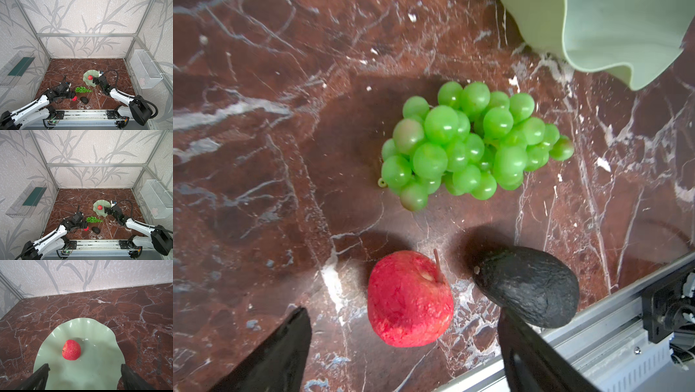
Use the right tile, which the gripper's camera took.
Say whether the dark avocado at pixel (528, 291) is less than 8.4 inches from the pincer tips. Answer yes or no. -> Yes
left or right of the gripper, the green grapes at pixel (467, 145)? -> right
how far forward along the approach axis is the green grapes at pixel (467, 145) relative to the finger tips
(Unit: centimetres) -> 7.0
